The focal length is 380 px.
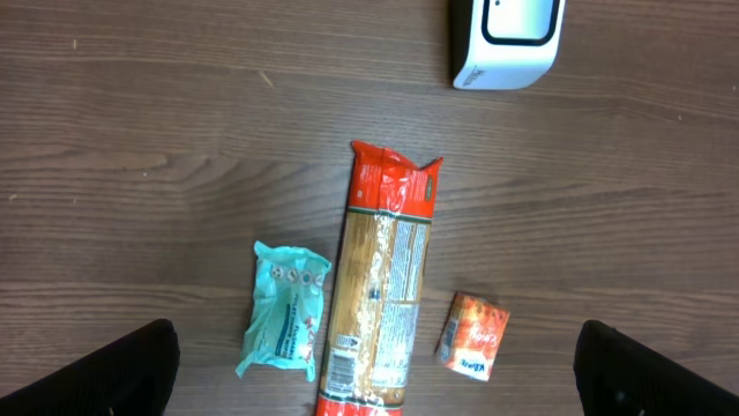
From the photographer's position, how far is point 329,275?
38.1cm

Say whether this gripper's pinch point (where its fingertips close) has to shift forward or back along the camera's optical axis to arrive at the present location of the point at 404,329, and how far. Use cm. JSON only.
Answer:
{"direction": "forward", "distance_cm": 26.5}

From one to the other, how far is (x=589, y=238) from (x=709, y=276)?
0.171 m

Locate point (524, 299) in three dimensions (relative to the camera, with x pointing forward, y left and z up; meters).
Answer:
(0.414, -0.170, -0.100)

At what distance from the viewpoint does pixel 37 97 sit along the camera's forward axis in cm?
33.9

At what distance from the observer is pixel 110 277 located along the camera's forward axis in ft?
1.145

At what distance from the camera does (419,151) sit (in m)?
0.395

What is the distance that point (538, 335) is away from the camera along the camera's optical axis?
1.367ft

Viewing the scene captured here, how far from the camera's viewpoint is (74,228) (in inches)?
13.55

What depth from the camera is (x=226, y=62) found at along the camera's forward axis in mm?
365

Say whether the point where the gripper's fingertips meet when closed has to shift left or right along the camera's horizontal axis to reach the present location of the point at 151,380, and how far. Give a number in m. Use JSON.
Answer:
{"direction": "left", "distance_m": 0.049}

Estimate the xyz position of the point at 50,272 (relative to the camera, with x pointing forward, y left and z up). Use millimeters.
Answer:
(341, 296, -58)

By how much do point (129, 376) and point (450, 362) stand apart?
343mm

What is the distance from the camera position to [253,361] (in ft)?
1.117

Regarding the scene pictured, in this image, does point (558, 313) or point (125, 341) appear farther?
point (558, 313)

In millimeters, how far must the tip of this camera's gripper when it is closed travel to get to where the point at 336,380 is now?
291

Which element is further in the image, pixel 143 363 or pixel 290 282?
pixel 290 282

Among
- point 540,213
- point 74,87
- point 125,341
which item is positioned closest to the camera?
point 125,341

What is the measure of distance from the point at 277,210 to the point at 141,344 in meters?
0.297

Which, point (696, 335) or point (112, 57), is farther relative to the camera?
point (696, 335)

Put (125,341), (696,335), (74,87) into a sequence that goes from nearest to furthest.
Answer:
(125,341), (74,87), (696,335)

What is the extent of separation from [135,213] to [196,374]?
166 millimetres

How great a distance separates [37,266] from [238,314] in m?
0.185

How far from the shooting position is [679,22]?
444 millimetres

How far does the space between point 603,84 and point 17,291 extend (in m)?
0.634

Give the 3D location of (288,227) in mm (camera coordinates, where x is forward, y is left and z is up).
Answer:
(374, 83, -18)

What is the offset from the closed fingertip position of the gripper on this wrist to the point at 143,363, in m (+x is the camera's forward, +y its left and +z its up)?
(-0.015, 0.048, 0.000)
